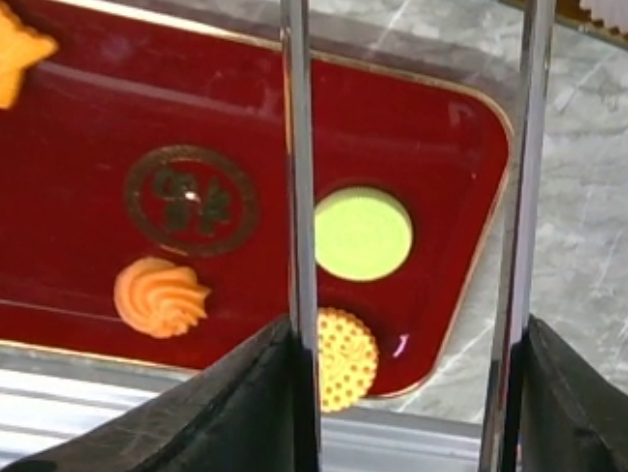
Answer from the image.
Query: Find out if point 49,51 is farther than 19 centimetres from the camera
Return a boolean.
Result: True
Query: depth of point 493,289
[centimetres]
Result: 34.9 centimetres
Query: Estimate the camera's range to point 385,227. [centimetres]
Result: 31.9 centimetres
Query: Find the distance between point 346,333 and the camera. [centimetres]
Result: 35.0 centimetres
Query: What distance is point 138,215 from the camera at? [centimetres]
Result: 33.6 centimetres
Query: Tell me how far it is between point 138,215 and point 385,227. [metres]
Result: 0.105 metres
